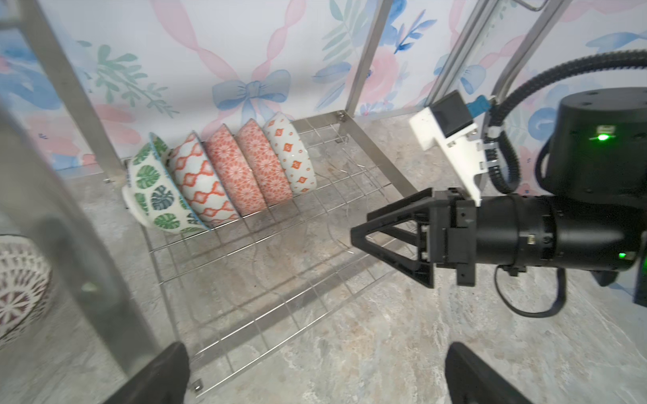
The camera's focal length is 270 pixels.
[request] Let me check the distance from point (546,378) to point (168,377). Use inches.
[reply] About 19.1 inches.
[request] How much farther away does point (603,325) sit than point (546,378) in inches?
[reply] About 2.8 inches.
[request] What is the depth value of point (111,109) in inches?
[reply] About 15.4 inches.
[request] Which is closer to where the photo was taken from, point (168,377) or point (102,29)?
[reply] Point (168,377).
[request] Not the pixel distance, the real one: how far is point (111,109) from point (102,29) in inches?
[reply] About 4.1 inches.
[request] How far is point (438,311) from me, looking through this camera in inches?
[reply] About 15.4 inches.
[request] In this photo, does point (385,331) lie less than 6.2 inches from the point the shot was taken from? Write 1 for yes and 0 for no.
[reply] 0
